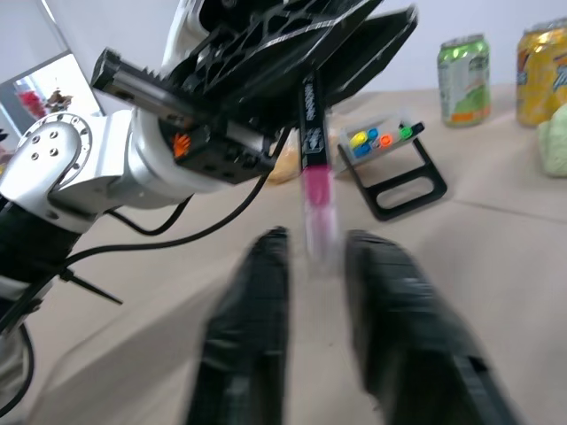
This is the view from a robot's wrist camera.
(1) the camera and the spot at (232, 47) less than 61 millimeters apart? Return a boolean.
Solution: false
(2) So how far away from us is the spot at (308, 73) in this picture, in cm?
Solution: 11.6 centimeters
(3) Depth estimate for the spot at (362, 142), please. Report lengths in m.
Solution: 0.333 meters
